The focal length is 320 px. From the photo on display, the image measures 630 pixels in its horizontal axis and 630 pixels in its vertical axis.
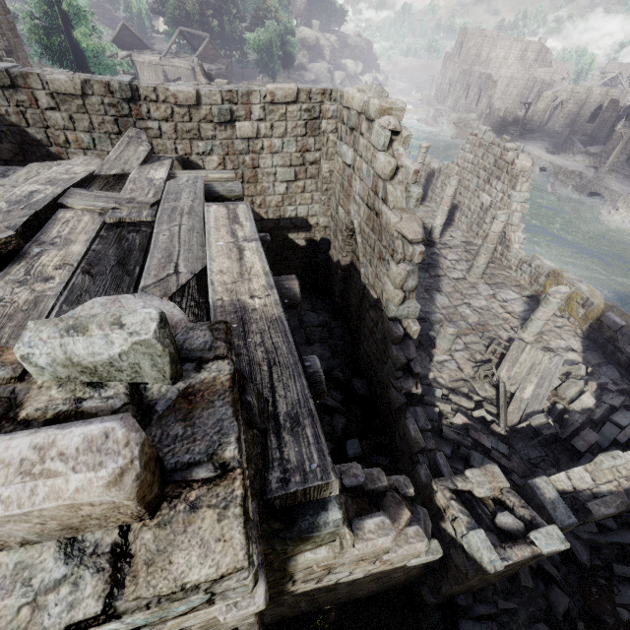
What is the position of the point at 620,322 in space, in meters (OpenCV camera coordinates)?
(10.89, 0.26, 11.23)

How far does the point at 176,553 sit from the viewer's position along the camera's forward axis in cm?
107

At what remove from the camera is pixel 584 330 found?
12.5 meters

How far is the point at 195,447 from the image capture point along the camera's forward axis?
134 centimetres

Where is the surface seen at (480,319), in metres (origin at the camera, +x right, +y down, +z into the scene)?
(6.71, 0.18, 12.74)

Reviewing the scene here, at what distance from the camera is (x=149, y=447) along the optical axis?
1138mm

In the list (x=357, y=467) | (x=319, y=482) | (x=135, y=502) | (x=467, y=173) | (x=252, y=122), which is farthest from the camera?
(x=467, y=173)

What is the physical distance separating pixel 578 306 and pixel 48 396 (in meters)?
16.3

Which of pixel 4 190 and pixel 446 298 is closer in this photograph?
pixel 4 190

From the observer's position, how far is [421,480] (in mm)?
6418

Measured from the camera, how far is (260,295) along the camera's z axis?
3098 millimetres

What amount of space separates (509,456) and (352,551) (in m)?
7.18

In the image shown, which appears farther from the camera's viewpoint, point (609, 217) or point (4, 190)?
point (609, 217)

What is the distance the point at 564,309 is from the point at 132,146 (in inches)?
638

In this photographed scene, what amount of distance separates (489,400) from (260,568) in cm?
1023

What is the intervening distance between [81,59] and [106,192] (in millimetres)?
42376

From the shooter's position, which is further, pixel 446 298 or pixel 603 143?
pixel 603 143

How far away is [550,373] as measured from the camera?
31.9 ft

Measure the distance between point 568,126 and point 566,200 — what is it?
3151 cm

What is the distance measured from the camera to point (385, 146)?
679 centimetres

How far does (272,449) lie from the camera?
6.32ft

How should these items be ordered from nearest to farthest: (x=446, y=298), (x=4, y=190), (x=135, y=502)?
(x=135, y=502)
(x=4, y=190)
(x=446, y=298)

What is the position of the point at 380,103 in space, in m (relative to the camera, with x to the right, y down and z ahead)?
(1.42, -4.58, 6.83)
